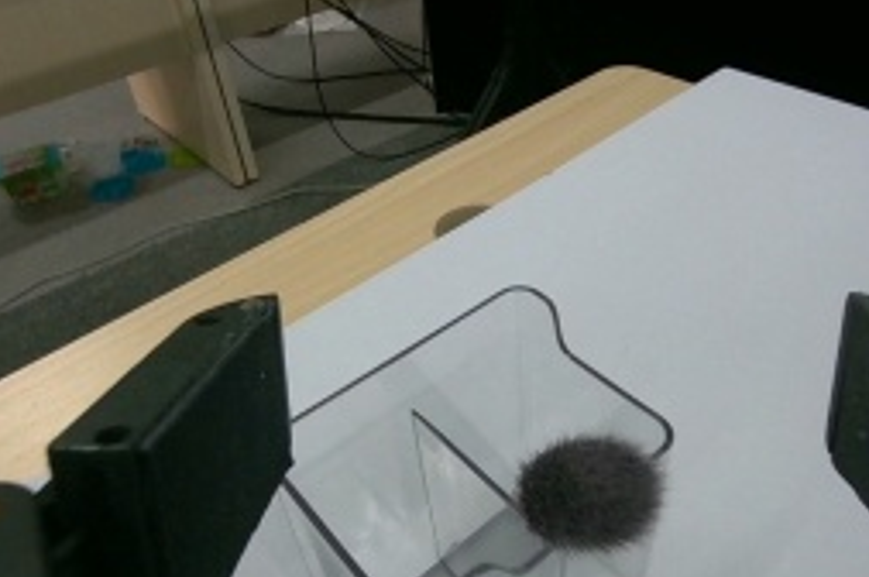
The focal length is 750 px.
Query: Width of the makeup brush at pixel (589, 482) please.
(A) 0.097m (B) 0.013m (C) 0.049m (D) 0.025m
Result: (D)
